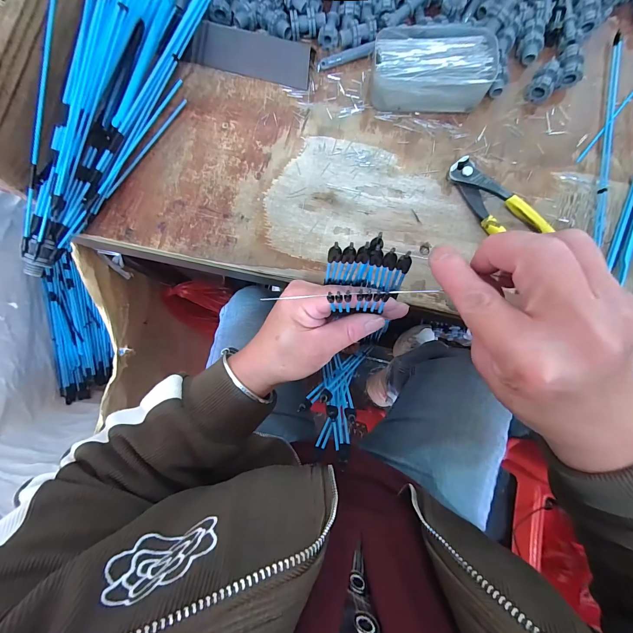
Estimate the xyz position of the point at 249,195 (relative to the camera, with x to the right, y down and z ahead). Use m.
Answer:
(-0.069, -0.125, 0.326)

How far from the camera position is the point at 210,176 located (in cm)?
32.9

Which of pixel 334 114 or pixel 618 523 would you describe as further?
pixel 334 114

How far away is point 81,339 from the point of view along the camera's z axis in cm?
65.0

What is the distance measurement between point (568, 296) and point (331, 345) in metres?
0.139

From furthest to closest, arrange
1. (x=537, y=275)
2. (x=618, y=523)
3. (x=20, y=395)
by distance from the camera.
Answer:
1. (x=20, y=395)
2. (x=618, y=523)
3. (x=537, y=275)

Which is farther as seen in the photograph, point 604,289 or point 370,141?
point 370,141

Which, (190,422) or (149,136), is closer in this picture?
(190,422)

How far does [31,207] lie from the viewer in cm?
28.5

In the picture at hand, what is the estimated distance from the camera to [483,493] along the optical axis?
0.389 meters

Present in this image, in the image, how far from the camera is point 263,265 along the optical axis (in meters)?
0.313

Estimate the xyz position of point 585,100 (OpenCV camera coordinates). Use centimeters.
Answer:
(29.1, -23.4, 34.3)

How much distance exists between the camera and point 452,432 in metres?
0.389

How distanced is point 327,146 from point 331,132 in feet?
0.055

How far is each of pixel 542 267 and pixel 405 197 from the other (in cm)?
22.2

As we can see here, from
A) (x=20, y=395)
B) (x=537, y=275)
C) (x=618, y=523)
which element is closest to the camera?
(x=537, y=275)

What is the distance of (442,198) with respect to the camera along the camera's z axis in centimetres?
32.4

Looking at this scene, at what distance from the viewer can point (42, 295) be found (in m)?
0.651

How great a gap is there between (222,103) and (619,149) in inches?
16.73

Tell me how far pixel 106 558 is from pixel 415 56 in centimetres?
45.5

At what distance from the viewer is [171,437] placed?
237 millimetres

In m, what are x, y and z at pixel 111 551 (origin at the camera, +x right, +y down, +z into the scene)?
(-0.101, 0.116, 0.155)

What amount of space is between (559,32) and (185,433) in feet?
1.773
